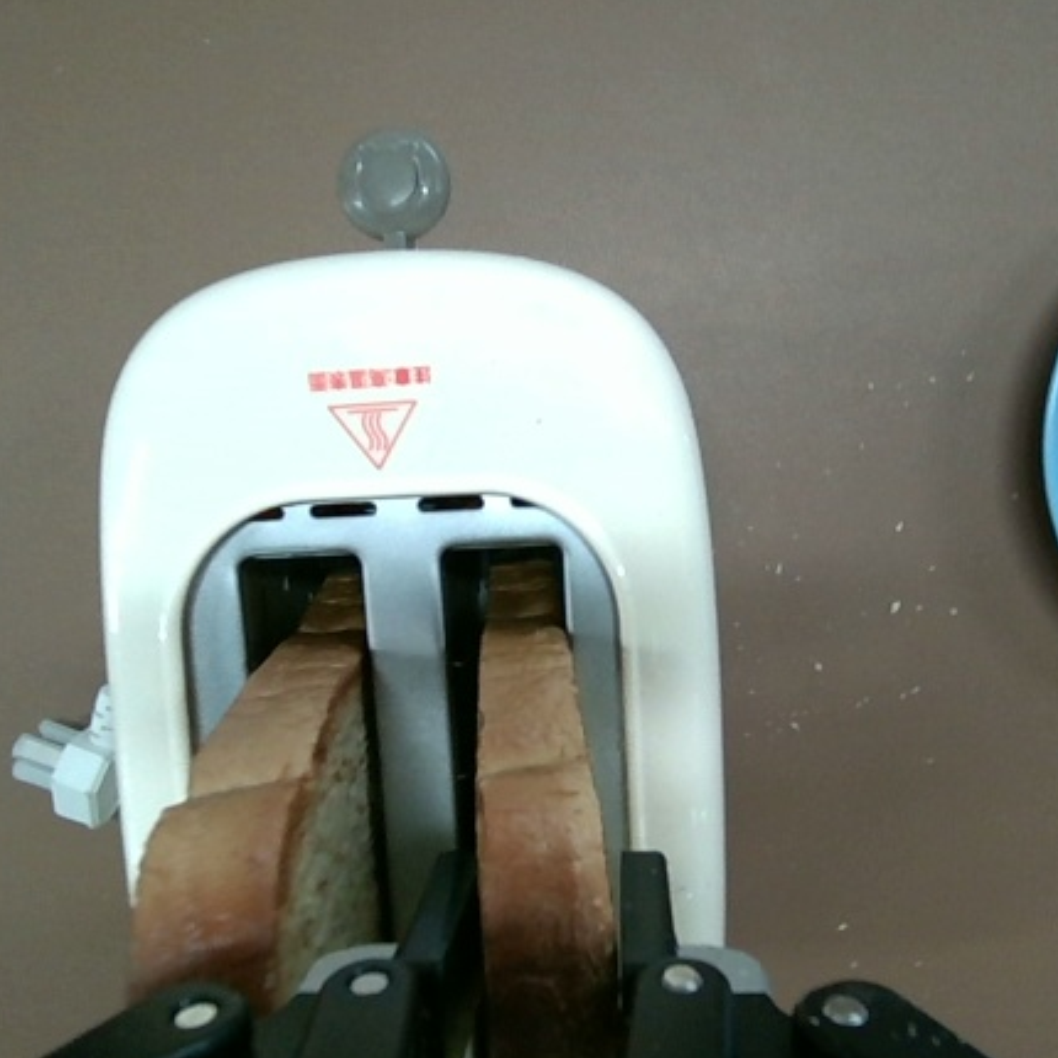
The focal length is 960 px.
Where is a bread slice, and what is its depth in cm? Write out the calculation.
Pixel: (549, 965)
Endpoints: (477, 849), (600, 843)
Span in the image = √((600 - 477)² + (849 - 843)²) = 123 px
Real span ≈ 1.7 cm
Depth = focal length × real span / span in the image = 960 × 1.7 / 123 = 13.3 cm
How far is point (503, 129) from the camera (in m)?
0.338
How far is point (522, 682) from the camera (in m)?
0.172
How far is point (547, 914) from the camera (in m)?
0.126
